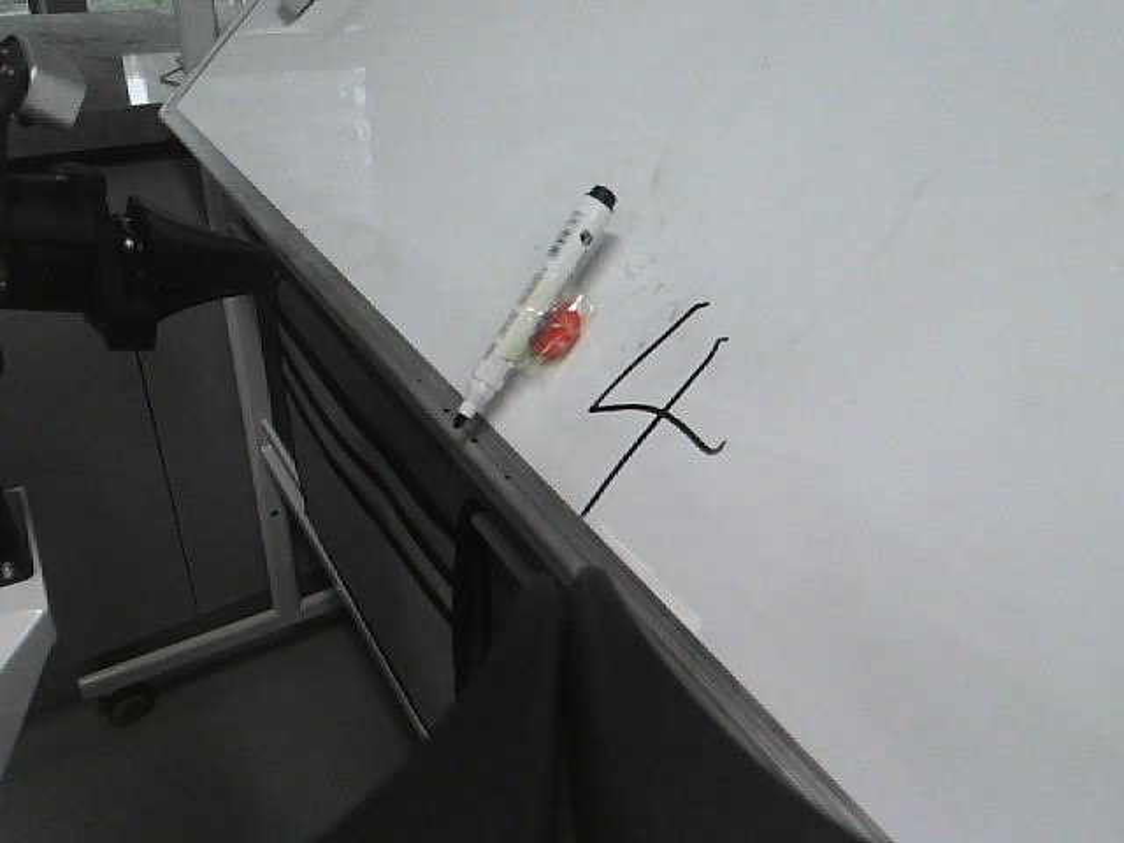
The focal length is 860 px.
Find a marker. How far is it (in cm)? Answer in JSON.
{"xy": [580, 236], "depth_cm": 38.8}
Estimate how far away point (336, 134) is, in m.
0.633
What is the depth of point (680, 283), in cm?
37.6
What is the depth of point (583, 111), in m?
0.470
